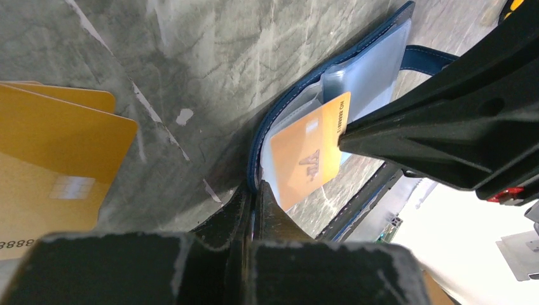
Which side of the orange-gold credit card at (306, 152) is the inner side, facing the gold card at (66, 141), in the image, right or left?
Left

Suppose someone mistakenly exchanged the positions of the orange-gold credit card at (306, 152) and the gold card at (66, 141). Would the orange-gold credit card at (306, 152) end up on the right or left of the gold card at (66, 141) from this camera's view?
Left

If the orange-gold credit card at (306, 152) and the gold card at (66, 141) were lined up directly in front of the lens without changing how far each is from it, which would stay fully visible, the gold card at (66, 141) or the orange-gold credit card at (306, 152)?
The gold card

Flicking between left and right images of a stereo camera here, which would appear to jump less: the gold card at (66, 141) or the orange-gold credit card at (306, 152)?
The orange-gold credit card

